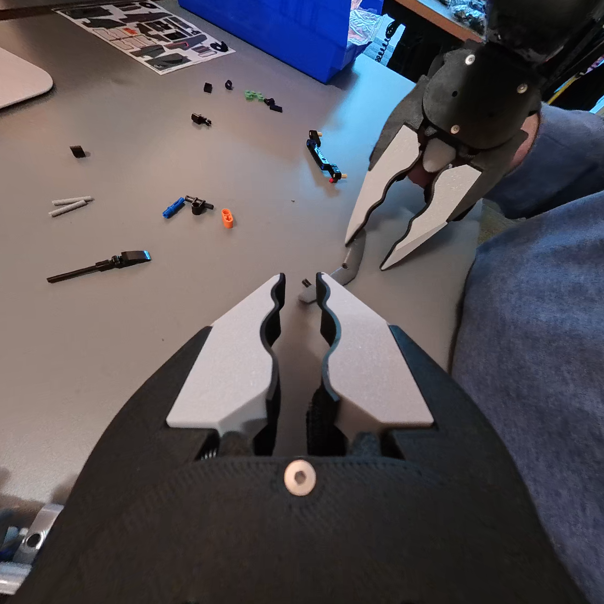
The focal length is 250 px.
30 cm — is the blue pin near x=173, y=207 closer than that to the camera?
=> Yes
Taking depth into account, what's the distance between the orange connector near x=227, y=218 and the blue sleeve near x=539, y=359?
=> Roughly 24.7 cm
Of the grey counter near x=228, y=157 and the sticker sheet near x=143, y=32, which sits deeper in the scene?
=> The sticker sheet
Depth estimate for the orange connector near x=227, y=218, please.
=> Roughly 22.0 cm
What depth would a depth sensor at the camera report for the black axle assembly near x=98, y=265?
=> Roughly 17.2 cm
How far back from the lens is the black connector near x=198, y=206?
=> Roughly 21.7 cm
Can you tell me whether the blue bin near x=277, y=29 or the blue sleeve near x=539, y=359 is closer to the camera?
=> The blue sleeve
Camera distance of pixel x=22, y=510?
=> Roughly 11.6 cm
